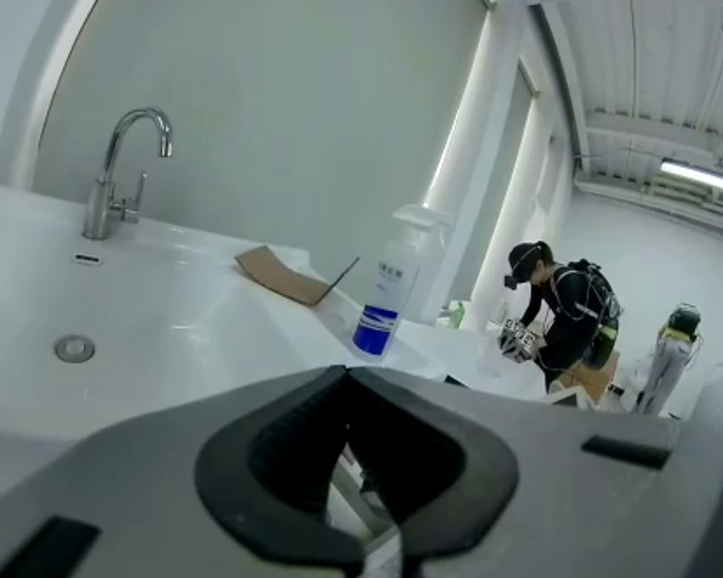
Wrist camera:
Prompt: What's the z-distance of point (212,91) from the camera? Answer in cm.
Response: Point (212,91) sits about 56 cm away.

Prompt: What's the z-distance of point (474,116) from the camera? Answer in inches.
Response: The camera is 50 in from point (474,116).

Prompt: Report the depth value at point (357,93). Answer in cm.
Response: That's 87 cm.

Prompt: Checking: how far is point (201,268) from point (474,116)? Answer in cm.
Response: 160 cm or so.

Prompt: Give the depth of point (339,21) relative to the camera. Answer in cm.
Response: Estimated at 67 cm.

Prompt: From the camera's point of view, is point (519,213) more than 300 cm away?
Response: no

